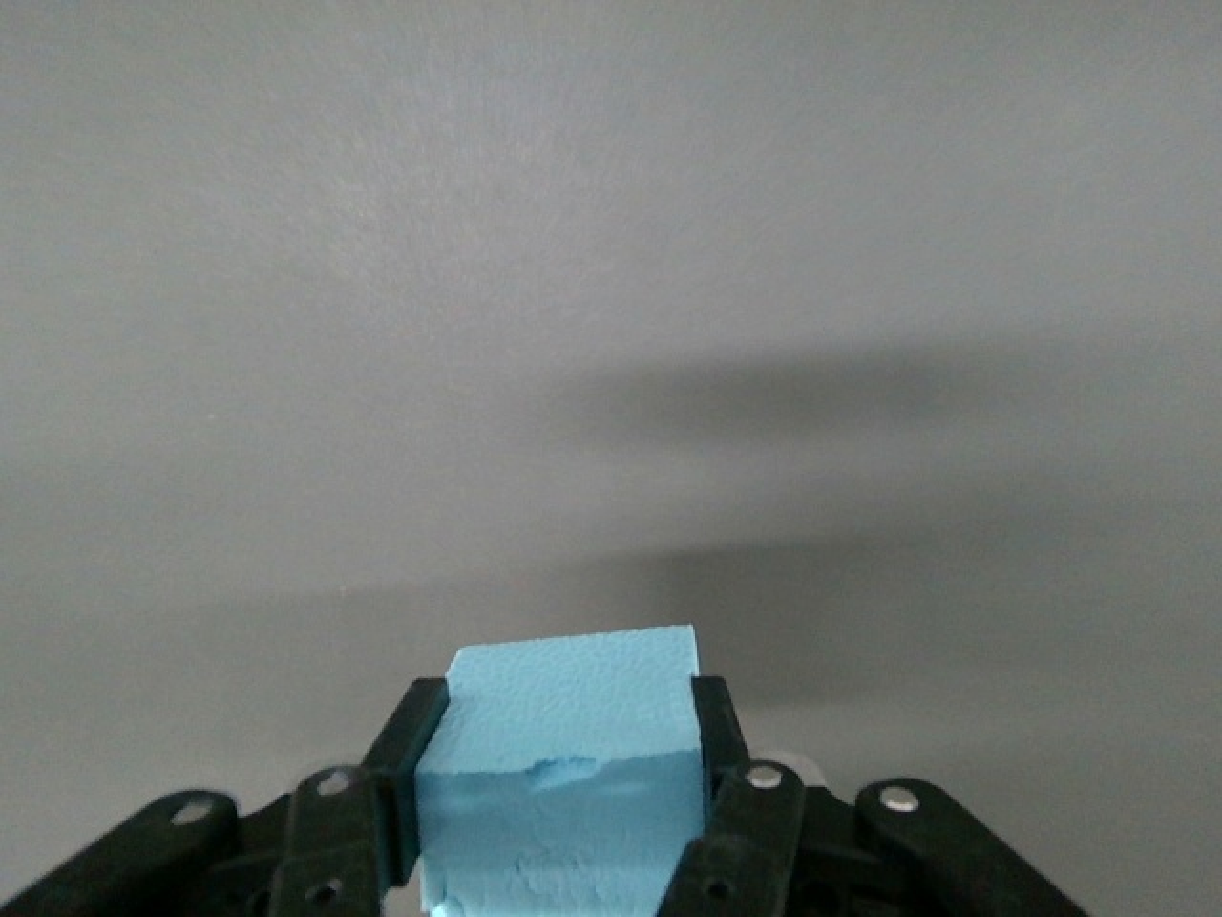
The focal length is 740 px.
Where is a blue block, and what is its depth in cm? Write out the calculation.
Position in the image: (562, 772)
Endpoints: (416, 773), (701, 770)
Size in the image = √((701 - 416)² + (773 - 770)²) = 285 px
Real size ≈ 4.9 cm
Depth = focal length · real size / size in the image = 740 · 4.9 / 285 = 12.7 cm
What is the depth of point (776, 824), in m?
0.103
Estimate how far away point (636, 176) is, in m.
0.260
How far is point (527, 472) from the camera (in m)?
0.288
